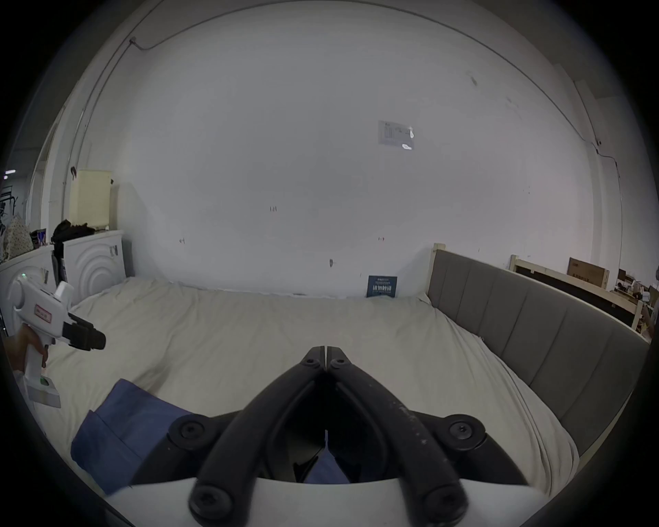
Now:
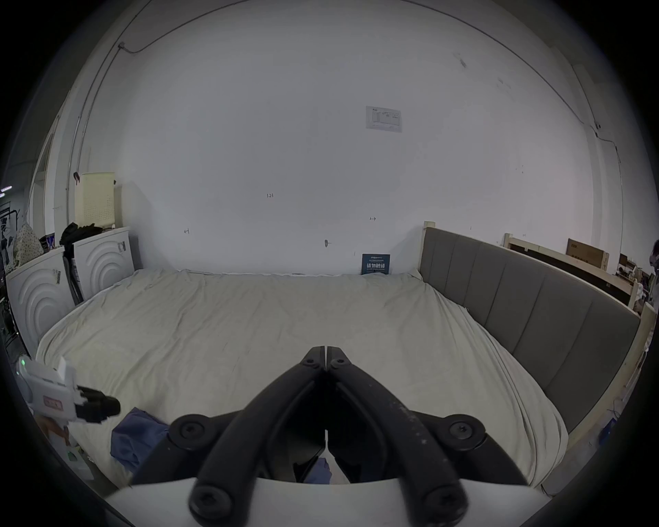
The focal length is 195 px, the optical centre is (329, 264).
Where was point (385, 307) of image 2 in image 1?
[397, 336]
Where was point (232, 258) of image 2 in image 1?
[229, 273]
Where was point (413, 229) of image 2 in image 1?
[421, 251]
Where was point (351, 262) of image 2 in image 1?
[357, 285]
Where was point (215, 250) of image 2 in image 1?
[211, 264]
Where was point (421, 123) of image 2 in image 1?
[433, 141]
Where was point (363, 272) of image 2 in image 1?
[369, 294]
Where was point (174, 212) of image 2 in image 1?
[170, 219]
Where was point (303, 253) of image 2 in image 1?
[305, 272]
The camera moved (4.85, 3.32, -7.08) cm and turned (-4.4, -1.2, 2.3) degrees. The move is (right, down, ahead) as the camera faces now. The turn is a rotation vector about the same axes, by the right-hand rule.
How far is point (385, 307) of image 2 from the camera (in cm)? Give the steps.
Match in image 1: (397, 336)
Lens distortion: too large to triangulate
Depth by eye ≈ 73.8 cm
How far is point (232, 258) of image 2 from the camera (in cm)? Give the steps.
Match in image 1: (229, 273)
Lens distortion: too large to triangulate
Depth by eye ≈ 116.9 cm
